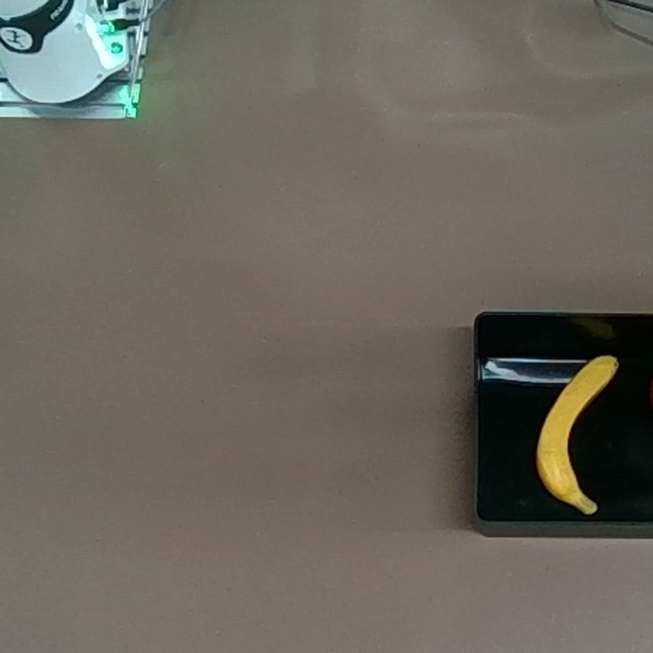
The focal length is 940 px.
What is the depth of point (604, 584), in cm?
106.1
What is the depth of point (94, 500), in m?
1.089
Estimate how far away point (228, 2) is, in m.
1.315
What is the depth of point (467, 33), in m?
1.289
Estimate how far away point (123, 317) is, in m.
1.164
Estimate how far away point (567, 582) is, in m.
1.060
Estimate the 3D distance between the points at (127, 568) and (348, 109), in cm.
65.6
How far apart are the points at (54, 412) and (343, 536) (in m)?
0.381
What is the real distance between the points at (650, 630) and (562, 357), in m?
0.338
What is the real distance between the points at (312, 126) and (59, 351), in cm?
44.0
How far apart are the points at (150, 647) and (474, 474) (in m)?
0.410
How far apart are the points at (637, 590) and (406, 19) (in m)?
0.831
